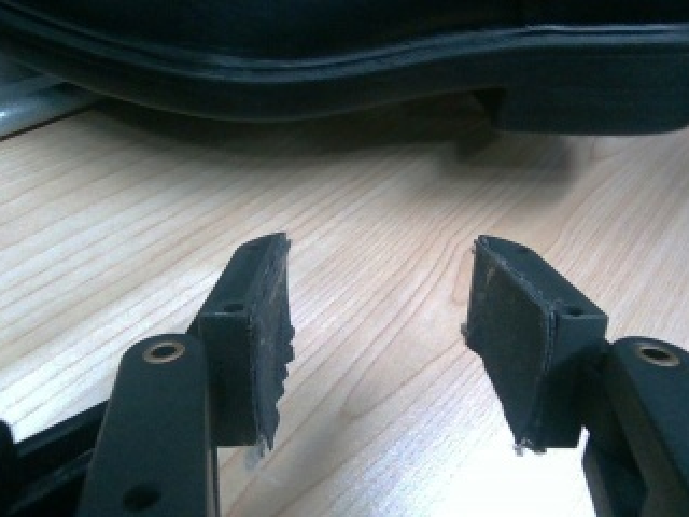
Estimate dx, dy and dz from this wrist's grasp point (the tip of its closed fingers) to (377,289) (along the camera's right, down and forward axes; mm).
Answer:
(4, 3, 52)

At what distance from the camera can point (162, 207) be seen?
16.6 centimetres

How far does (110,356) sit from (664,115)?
19.6cm

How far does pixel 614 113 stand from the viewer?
162mm

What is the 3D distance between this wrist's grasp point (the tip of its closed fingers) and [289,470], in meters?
0.06

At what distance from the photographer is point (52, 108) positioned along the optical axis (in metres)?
0.17

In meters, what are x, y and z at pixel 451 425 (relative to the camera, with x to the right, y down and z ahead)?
(0.032, 0.051, 0.142)

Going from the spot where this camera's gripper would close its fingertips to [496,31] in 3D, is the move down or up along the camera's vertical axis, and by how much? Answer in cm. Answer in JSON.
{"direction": "up", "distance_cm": 7.8}

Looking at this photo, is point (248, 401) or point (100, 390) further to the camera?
point (100, 390)

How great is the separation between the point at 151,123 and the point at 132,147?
0.01 m

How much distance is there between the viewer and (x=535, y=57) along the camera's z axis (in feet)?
0.48

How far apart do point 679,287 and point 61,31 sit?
25.2 centimetres

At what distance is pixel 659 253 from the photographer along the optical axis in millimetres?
207

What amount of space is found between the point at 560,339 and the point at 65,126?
187 millimetres

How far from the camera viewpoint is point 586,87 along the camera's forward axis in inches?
6.09

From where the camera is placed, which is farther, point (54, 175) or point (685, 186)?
point (685, 186)

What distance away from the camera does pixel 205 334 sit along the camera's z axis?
73 millimetres

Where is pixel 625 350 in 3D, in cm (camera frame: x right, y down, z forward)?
(4.1, 1.4, 6.9)

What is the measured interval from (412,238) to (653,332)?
0.10 meters

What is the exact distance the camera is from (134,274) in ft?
0.49

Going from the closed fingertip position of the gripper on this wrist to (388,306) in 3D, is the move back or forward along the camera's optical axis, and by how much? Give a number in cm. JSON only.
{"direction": "forward", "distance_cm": 4.8}

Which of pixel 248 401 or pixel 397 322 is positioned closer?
pixel 248 401

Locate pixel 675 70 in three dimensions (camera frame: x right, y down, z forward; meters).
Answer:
(0.106, -0.061, 0.151)

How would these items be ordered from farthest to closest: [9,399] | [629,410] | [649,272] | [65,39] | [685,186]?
[685,186] > [649,272] > [65,39] > [9,399] > [629,410]

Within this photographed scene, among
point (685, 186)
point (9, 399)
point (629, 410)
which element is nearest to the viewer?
point (629, 410)

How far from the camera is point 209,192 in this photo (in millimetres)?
174

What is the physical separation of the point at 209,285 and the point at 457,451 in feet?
0.30
